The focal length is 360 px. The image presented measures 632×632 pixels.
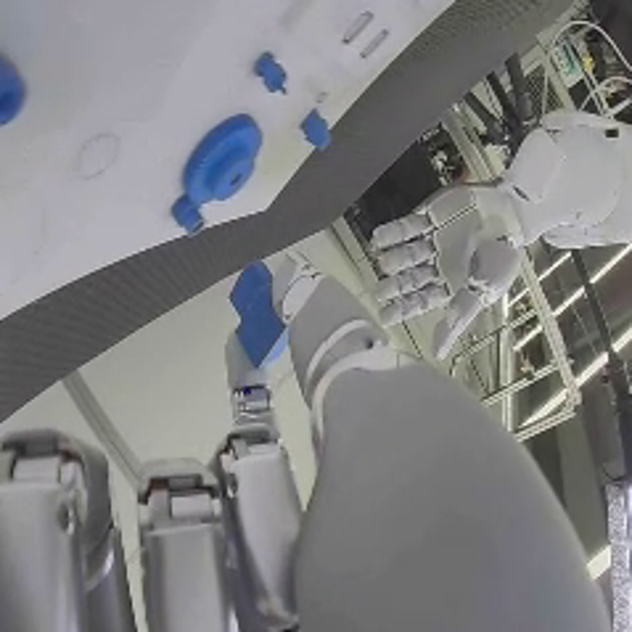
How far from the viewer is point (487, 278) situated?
10.83 inches

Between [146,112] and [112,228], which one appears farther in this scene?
[112,228]

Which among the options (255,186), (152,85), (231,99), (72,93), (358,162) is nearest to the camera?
(72,93)

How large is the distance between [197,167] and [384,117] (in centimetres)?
30.6

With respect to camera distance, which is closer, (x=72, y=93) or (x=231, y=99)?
(x=72, y=93)

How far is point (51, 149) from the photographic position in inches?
5.06

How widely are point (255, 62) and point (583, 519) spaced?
2.79m

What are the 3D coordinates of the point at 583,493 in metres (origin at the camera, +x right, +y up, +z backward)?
(1.946, -0.930, -1.989)

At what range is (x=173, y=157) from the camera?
212mm

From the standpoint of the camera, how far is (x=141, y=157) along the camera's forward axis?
0.614ft

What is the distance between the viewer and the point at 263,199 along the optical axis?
0.39 metres

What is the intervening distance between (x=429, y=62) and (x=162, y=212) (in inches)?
12.49

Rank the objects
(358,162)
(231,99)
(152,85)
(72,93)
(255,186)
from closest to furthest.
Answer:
(72,93)
(152,85)
(231,99)
(255,186)
(358,162)

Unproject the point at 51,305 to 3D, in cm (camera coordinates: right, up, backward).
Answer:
(-19.3, 1.6, -22.6)

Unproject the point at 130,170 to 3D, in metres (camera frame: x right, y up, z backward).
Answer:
(-0.104, 0.070, -0.188)

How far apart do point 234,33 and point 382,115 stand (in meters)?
0.31

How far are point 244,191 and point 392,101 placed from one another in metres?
0.21

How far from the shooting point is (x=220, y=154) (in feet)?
0.74

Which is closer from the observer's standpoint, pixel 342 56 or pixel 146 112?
pixel 146 112

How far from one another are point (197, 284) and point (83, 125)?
0.34 metres

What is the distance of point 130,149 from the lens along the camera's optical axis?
175 millimetres

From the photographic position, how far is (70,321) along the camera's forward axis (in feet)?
0.87

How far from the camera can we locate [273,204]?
1.462 feet
